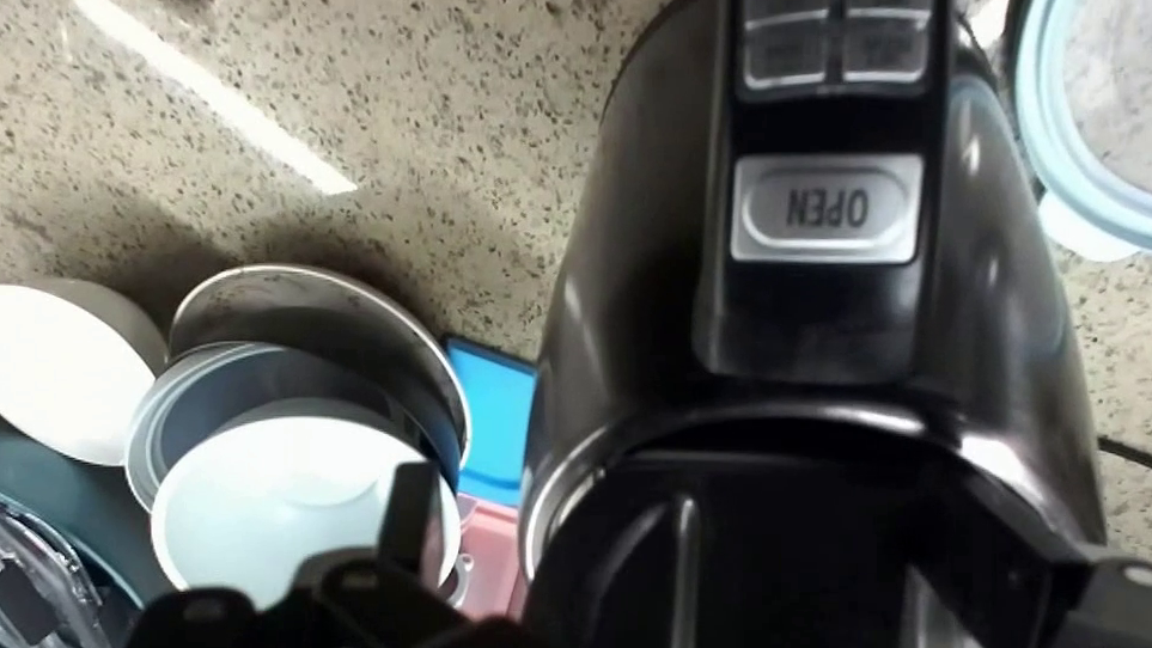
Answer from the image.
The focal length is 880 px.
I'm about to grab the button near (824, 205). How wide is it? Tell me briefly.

I'd put it at 1.8 cm.

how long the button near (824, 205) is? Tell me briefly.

around 3.0 cm

